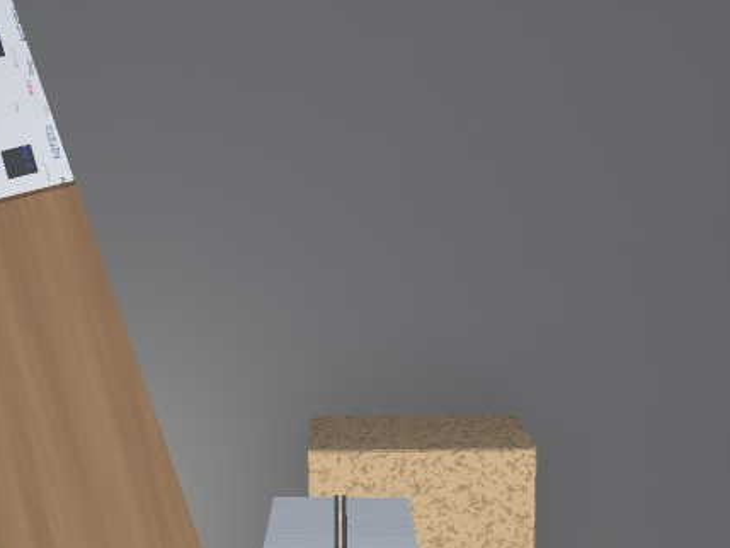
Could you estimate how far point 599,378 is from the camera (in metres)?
0.270

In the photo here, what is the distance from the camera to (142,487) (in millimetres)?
271

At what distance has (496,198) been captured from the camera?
0.835 ft

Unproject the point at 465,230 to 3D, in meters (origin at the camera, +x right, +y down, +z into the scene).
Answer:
(0.038, -0.017, 0.256)

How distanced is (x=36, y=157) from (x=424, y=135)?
0.972 m

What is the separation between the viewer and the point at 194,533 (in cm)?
27.6

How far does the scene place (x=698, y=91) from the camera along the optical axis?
25.1 cm

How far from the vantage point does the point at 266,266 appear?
0.255 metres

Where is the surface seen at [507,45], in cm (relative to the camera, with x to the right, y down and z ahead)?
(5.3, -8.5, 24.4)

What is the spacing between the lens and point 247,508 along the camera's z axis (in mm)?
274

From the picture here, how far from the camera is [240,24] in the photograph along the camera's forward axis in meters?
0.238

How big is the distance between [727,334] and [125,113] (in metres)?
0.247

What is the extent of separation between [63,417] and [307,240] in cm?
12.3
